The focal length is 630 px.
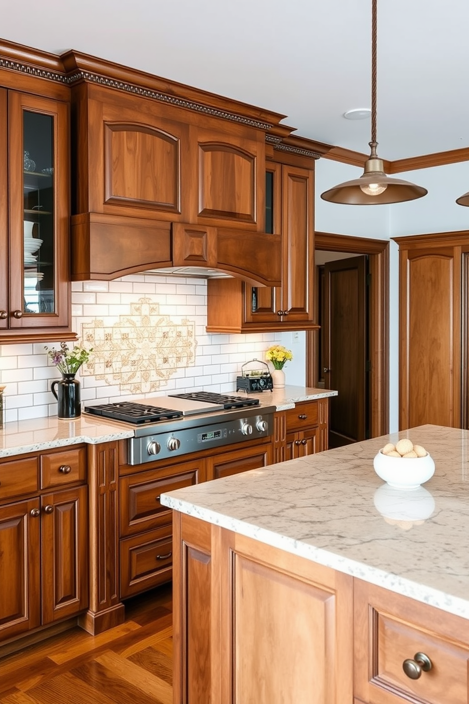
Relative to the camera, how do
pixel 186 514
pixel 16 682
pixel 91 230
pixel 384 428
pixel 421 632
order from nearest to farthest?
1. pixel 421 632
2. pixel 186 514
3. pixel 16 682
4. pixel 91 230
5. pixel 384 428

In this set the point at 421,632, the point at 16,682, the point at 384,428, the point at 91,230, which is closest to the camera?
the point at 421,632

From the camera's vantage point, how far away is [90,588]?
304 centimetres

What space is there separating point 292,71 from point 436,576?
9.07ft

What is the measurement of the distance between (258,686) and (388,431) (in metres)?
4.19

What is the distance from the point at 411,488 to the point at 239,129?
264cm

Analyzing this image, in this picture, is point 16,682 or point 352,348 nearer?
point 16,682

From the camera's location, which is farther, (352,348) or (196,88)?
(352,348)

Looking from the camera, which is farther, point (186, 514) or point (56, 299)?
point (56, 299)

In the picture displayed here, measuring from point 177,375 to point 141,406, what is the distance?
2.02ft

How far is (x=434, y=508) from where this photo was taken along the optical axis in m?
1.82

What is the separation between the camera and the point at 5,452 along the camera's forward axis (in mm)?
2660

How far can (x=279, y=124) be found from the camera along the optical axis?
4176mm

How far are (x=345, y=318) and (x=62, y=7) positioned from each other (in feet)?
13.3

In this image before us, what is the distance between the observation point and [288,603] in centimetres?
165

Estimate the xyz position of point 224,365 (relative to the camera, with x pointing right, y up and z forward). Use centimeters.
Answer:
(-7, -10, 453)

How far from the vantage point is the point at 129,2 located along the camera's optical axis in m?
2.56

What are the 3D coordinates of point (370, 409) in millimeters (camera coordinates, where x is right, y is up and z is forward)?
(1252, -523, 5746)

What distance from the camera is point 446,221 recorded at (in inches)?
207

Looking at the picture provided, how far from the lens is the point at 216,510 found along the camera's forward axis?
179 centimetres

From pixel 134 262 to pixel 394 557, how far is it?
7.51 ft

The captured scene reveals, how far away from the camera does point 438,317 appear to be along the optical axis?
16.7ft

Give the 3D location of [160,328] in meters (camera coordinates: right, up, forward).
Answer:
(-0.48, 0.15, 4.04)
